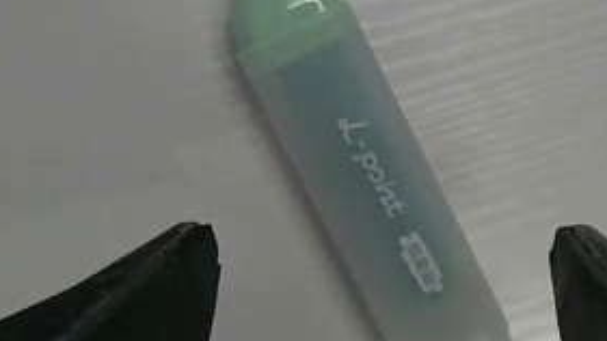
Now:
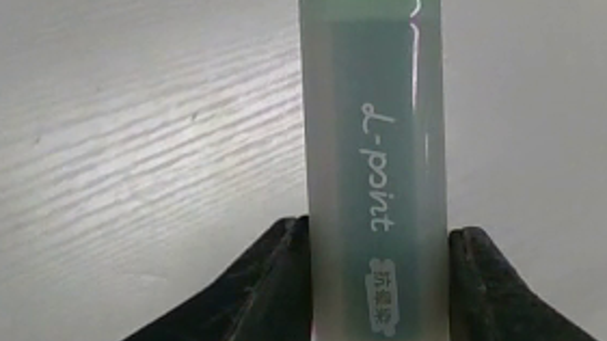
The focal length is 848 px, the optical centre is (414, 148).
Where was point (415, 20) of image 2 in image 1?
moved
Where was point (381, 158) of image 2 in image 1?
moved
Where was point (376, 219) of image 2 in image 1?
moved
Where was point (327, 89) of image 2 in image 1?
moved
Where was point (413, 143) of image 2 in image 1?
moved
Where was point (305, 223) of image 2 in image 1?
on the gripper
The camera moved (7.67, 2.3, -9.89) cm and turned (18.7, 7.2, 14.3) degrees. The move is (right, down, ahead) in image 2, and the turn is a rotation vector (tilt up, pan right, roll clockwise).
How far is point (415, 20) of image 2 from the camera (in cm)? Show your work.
Match in image 1: it moved, so can't triangulate
Depth ≈ 14.1 cm
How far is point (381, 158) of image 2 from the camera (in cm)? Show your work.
Match in image 1: it moved, so can't triangulate
Depth ≈ 14.1 cm
